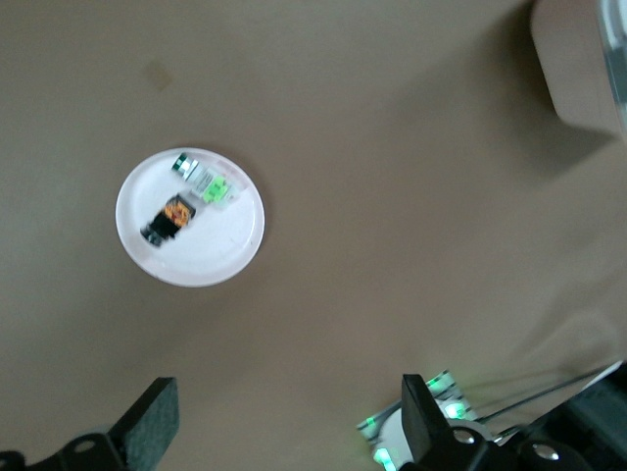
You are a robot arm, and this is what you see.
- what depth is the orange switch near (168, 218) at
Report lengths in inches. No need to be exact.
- Approx. 19 inches.
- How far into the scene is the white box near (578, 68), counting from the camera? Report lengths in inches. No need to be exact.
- Approx. 18 inches.
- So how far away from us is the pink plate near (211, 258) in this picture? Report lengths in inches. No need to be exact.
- Approx. 21 inches.
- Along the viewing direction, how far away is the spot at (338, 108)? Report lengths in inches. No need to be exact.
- Approx. 20 inches.
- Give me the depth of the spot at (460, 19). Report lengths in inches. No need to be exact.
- Approx. 19 inches.
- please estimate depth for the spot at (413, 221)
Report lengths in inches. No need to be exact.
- Approx. 23 inches.
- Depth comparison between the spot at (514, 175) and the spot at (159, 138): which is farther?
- The spot at (514, 175).
